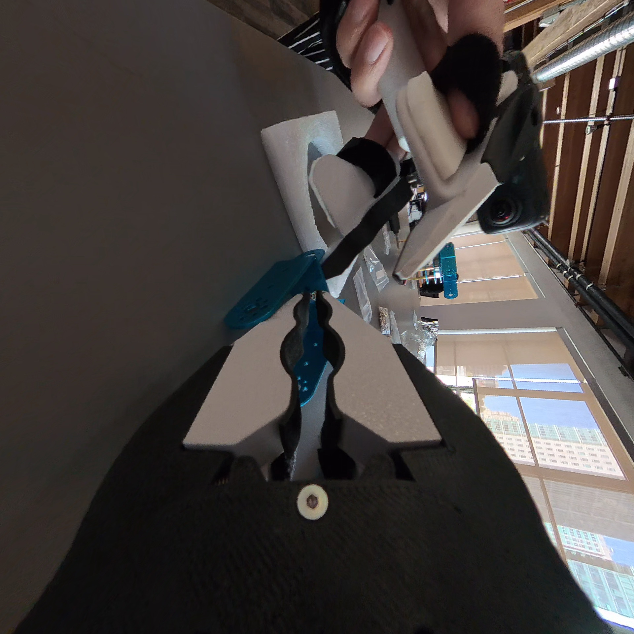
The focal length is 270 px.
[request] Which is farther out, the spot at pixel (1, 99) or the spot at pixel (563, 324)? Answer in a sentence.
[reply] The spot at pixel (563, 324) is the more distant one.
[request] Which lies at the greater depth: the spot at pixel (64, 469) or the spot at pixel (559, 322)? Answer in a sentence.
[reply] The spot at pixel (559, 322) lies farther out.
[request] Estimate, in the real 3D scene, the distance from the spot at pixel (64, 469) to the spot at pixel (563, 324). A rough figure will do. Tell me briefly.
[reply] Somewhere around 20 ft.
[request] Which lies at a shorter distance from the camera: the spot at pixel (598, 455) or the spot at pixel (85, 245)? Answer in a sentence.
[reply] The spot at pixel (85, 245) is the nearer one.
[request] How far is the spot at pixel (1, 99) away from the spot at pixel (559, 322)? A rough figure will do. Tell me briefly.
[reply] Approximately 20 ft.
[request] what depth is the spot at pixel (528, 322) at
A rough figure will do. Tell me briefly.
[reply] Around 15 ft.
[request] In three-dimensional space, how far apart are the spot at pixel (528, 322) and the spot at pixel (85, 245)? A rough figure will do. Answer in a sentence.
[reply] That's roughly 20 ft.
